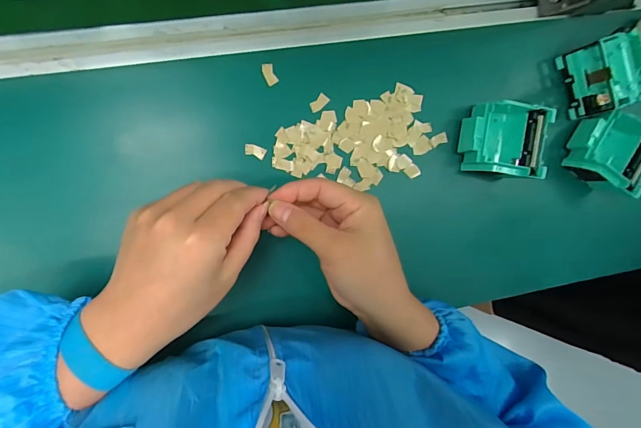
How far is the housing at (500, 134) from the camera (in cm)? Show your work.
Edges: (458, 139), (546, 139)
True span: about 9.0 cm
Span in the image = 546 - 458 = 88 px
Focal length: about 390 px
Depth = focal length * true span / span in the image = 390 * 9.0 / 88 = 39.9 cm
